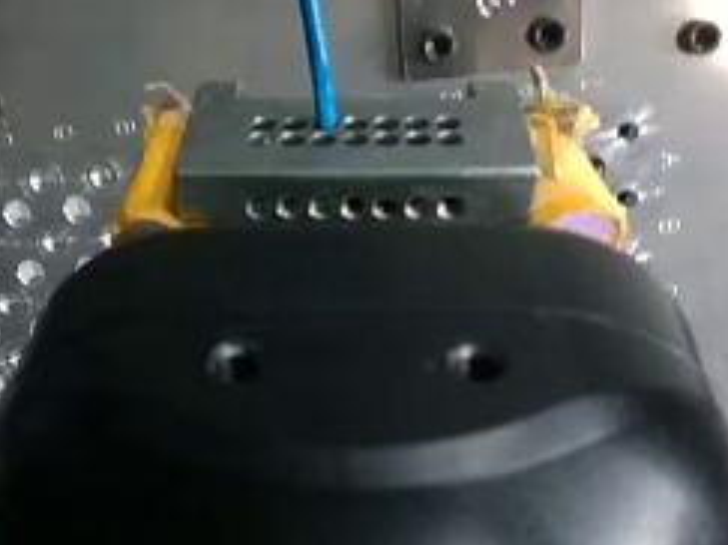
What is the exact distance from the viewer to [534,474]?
71 millimetres

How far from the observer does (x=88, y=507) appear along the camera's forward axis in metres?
0.072

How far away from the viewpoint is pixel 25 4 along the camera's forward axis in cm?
27.0

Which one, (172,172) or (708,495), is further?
(172,172)

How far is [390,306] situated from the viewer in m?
0.084

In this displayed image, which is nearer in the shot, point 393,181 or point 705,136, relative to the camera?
point 393,181

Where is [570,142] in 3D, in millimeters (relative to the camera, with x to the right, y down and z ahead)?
(30, -19, 134)

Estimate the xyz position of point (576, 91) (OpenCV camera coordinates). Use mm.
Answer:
(62, -53, 269)

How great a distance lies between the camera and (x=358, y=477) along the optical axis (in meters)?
0.068

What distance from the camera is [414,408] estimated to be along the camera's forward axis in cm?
7.3

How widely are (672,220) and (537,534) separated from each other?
22.6 cm

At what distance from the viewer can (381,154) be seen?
0.120m

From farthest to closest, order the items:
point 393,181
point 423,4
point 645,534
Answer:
point 423,4 > point 393,181 > point 645,534

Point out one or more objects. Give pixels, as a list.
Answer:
- thin blue cable (316, 37)

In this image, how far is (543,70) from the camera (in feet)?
0.871

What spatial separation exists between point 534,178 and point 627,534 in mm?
57

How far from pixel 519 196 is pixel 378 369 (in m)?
0.051
